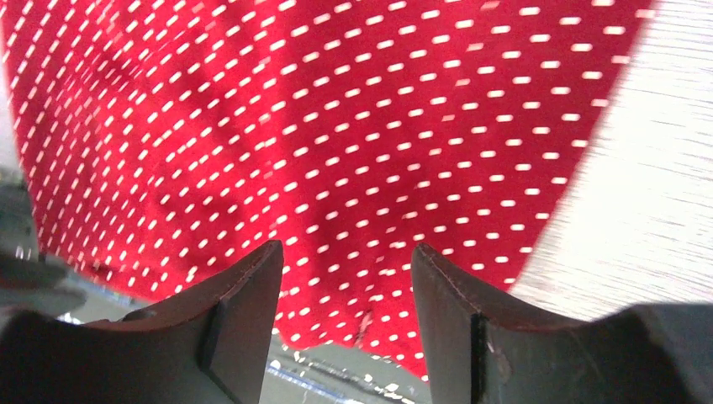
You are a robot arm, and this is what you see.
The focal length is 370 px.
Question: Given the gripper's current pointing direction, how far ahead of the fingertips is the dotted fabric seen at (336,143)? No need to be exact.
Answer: about 71 mm

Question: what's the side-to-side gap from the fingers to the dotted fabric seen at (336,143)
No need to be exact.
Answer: 5 mm left

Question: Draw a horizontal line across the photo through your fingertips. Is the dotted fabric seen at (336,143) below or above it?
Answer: above

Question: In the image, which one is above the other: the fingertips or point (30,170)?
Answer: point (30,170)

